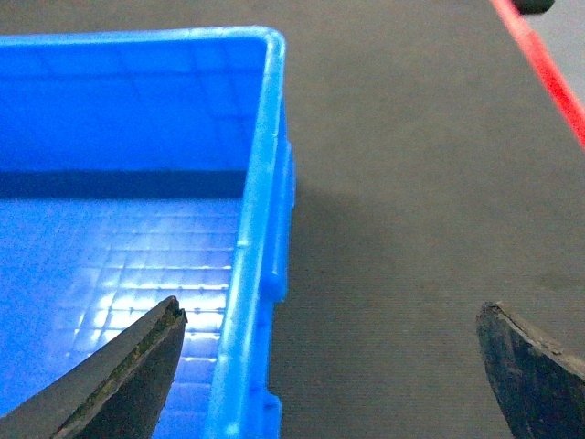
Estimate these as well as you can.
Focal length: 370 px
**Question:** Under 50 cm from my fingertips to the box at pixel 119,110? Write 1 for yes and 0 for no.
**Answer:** 1

